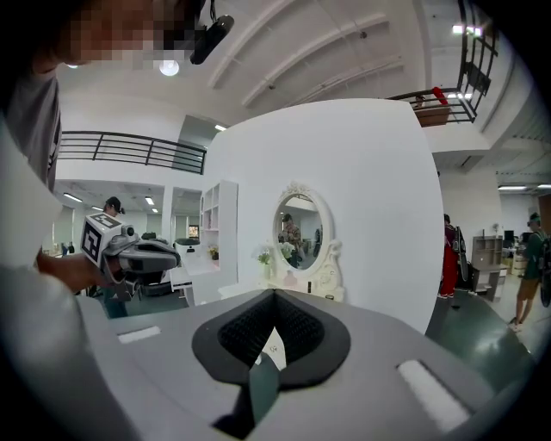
Q1. How far from the point at (251, 192) is the point at (244, 264)?
a: 1.6ft
b: 2.9ft
A1. b

Q2. How far does the point at (250, 183) lie from the point of view of this shot?
a: 2.4ft
b: 5.0ft
c: 1.2ft
A2. b

Q3. Can you tell how far the point at (202, 289) is from the camera?
a: 4.4ft
b: 2.5ft
c: 1.4ft
d: 0.8ft
A3. a

Q4. In three-dimensional space, how far apart are the point at (202, 289) and the point at (250, 183)?
a: 4.6ft
b: 2.5ft
A4. a

Q5. Given 2ft, is the point at (178, 278) nearer the camera than that?
a: No
b: Yes
A5. a

Q6. For this image, determine the depth of the point at (244, 264).
a: 11.1ft
b: 5.1ft
A6. b

Q7. Distance, the point at (195, 254) to the point at (291, 270)?
a: 7.7ft
b: 16.5ft
A7. a

